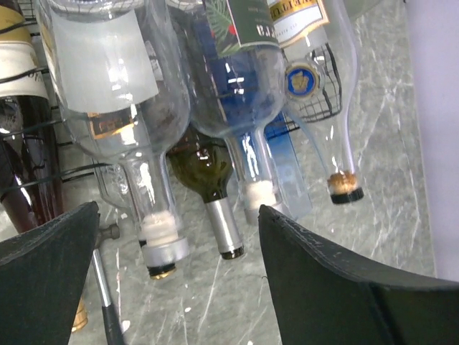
**If I tell you to grab whichever is farther left in the image, which do you take, the bottle at (199,156) or the black handle at (112,314)?**
the black handle

**Reading the scene right to left like a line of text, which comes first, the black handle at (112,314) or the bottle at (199,156)?**
the bottle

